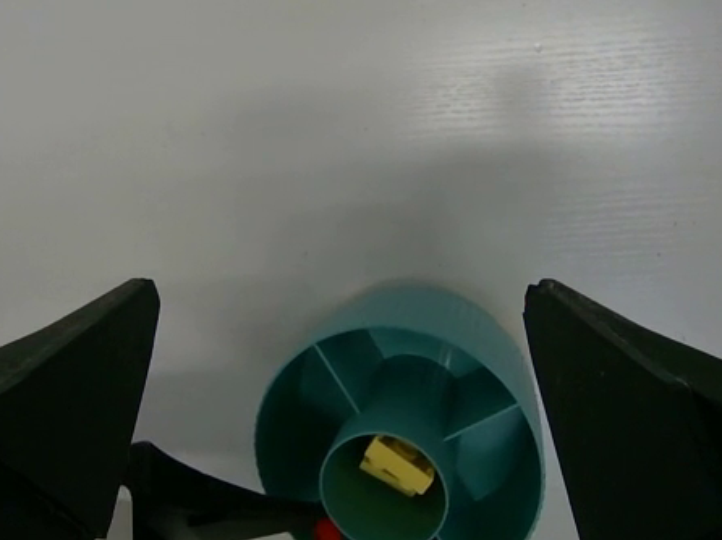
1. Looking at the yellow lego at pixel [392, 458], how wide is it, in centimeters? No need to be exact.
2 centimeters.
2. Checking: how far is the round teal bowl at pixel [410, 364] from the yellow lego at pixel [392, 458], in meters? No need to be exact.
0.09 meters.
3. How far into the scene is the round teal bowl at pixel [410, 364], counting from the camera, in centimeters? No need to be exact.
37 centimeters.
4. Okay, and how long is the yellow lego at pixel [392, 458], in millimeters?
32 millimeters.
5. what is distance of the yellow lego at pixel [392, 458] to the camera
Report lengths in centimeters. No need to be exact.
29 centimeters.
